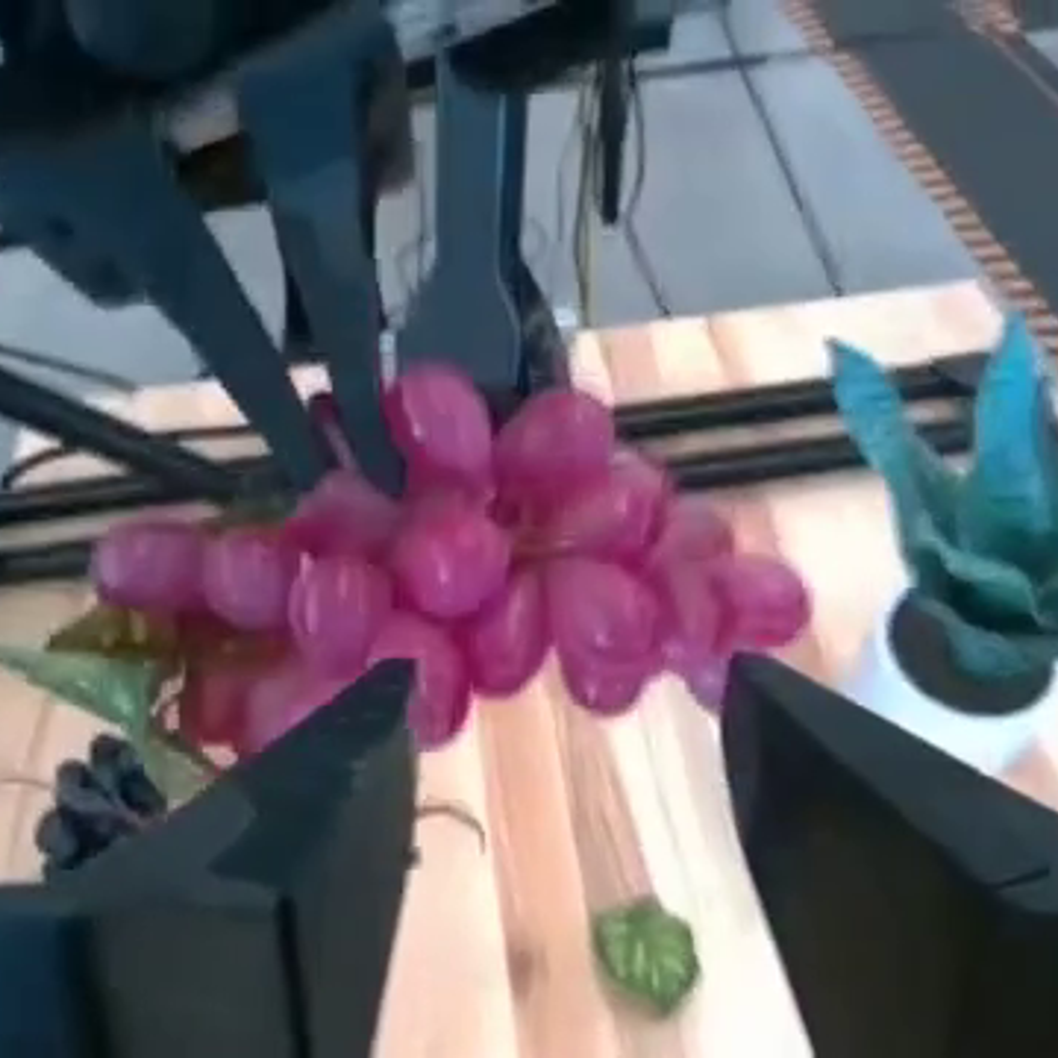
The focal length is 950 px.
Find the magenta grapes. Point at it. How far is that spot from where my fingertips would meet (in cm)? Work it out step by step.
Where the fingertips would meet: pixel (577, 701), depth ≈ 10.9 cm
Magenta grapes: pixel (459, 574), depth ≈ 16.1 cm
Forward = object depth − fingertip depth = 16.1 − 10.9 = 5.2 cm
Right of the fingertips ≈ -1.5 cm
Down from the fingertips ≈ -1.3 cm
Straight-line distance = √(forward² + right² + down²) = √(5.2² + (-1.5)² + (-1.3)²) = 5.6 cm
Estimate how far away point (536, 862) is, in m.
0.50
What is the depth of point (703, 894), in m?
0.48
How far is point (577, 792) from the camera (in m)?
0.53
